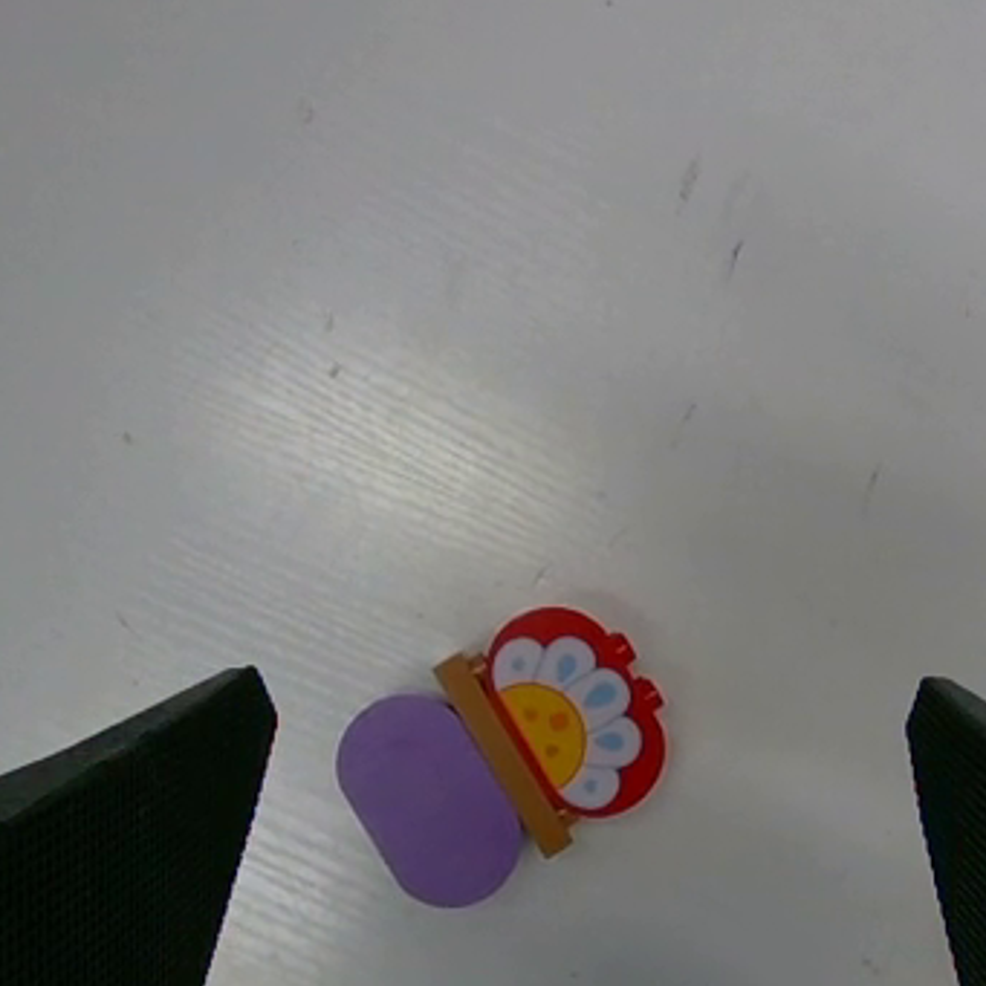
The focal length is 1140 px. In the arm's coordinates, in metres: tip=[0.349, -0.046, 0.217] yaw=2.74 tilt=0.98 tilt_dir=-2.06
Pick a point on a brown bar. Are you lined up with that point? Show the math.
Brown bar: at (504, 756)
Spot straight below the gripper: (533, 679)
Error right in the image ≈ -0.008 m
Error up in the image ≈ -0.022 m
Image right, in the arm's axes = (cos(yaw), sin(yaw)) = (cos(2.74), sin(2.74)) = (-0.920, 0.391)
Image up, in the arm's axes = (-sin(yaw), cos(yaw)) = (-0.391, -0.920)
Move = error right × image right + error up × image up = -0.008 × (-0.920, 0.391) + (-0.022) × (-0.391, -0.920) = (0.016, 0.017) m
Target = tip + move = (0.349, -0.046) + (0.016, 0.017) = (0.365, -0.029) m
Length of the move = √(0.016² + 0.017²) = 0.023 m
Lined up (within 0.02 m)? 0.023 ≥ 0.02, so no
